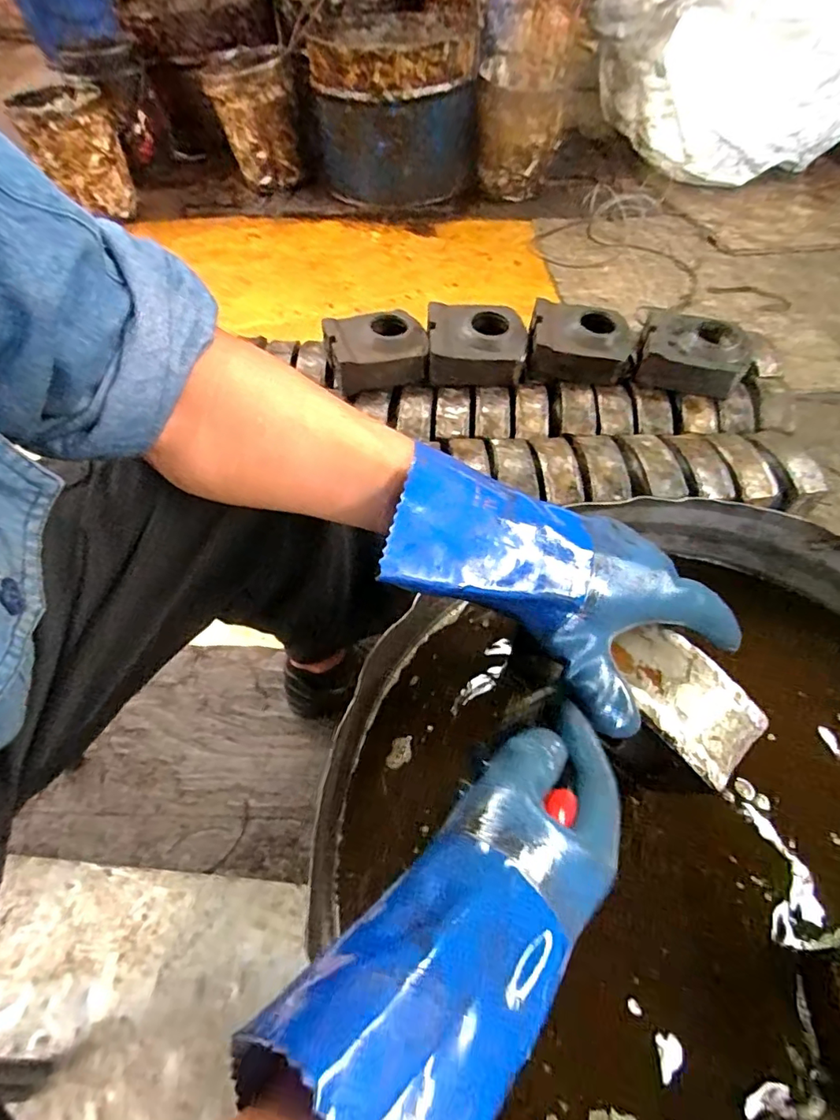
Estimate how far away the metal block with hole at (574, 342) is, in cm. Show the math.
Edges: (529, 342), (635, 342)
Real size: about 21.0 cm
Size in the image = 635 - 529 = 106 px
Focal length: about 520 px
Distance from the camera = focal length * real size / size in the image = 520 * 21.0 / 106 = 103.0 cm
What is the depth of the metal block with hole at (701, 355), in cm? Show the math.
Edges: (640, 346), (750, 367)
Real size: about 21.6 cm
Size in the image = sqrt((750 - 640)^2 + (367 - 346)^2) = 112 px
Distance from the camera = focal length * real size / size in the image = 520 * 21.6 / 112 = 100.3 cm
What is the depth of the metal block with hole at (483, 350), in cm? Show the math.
Edges: (428, 343), (527, 343)
Real size: about 19.5 cm
Size in the image = 527 - 428 = 99 px
Distance from the camera = focal length * real size / size in the image = 520 * 19.5 / 99 = 102.4 cm
